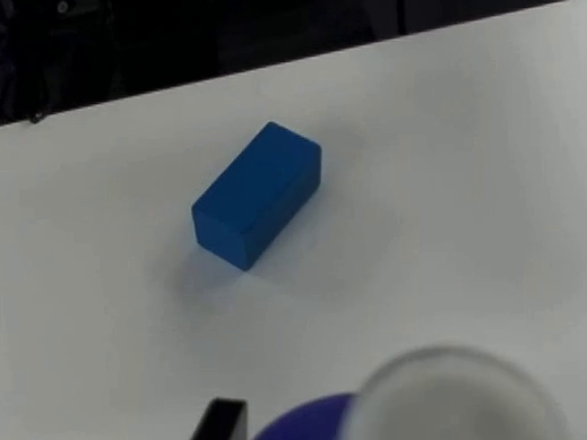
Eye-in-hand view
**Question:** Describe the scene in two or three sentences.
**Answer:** A blue rectangular block lies on a plain white surface, with a dark area beyond the surface's far edge. At the bottom of the picture are a blurry, pale rounded object, part of a purple-blue curved object and a small dark piece, which may be parts of the gripper.

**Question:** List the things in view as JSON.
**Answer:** ["blue block", "white surface", "dark background", "blurry pale rounded object", "purple-blue curved object", "small dark piece at the bottom edge"]

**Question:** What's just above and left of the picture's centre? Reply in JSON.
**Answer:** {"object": "blue rectangular block"}

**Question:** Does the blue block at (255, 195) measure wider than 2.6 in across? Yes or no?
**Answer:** no

